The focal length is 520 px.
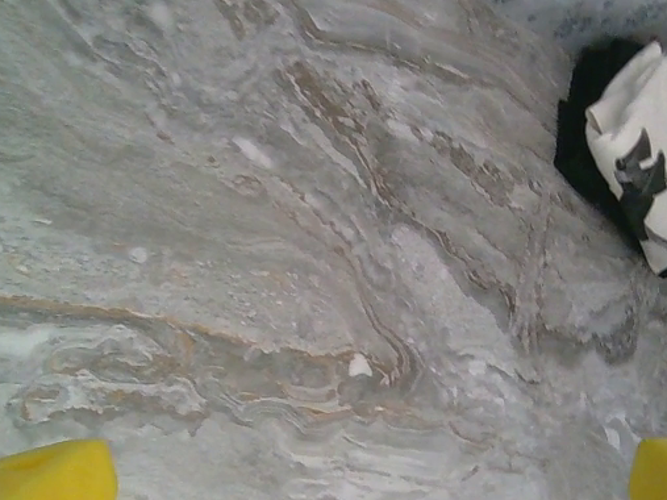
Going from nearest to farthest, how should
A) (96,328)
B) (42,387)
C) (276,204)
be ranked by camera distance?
(42,387) → (96,328) → (276,204)

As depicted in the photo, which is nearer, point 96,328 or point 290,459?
point 96,328

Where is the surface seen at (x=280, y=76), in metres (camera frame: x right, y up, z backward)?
(-0.041, 0.136, -0.415)

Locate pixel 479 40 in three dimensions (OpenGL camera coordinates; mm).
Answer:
(163, 234, -576)

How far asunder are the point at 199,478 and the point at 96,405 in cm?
7.6

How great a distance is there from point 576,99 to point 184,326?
54.9 cm

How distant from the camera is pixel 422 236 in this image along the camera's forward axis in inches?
18.18

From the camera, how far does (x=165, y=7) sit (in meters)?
0.373

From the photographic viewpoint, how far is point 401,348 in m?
0.420

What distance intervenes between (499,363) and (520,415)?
2.18 inches

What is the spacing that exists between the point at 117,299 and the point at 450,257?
28.9 centimetres

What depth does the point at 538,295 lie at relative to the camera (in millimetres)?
538

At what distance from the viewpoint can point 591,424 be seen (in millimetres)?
541

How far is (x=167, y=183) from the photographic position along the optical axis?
346mm

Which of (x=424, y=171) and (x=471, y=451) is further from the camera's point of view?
(x=424, y=171)

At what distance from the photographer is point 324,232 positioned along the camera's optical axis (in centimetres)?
40.5

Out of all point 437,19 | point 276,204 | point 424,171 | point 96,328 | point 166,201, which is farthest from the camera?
point 437,19

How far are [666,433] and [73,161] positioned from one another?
71.9 centimetres

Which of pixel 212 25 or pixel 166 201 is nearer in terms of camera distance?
pixel 166 201

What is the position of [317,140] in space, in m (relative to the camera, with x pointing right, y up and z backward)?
(-0.012, 0.088, -0.421)

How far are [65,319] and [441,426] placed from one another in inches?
11.59

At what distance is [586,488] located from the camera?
513mm

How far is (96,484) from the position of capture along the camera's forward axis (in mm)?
91
